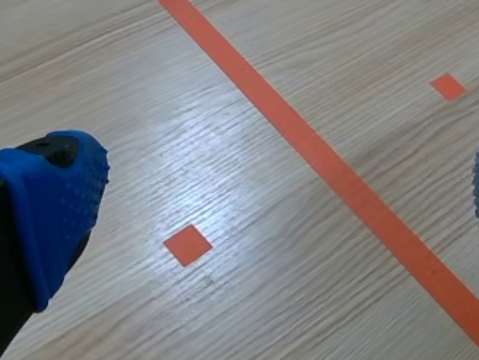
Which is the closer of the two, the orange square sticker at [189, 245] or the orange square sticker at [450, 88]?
the orange square sticker at [189, 245]
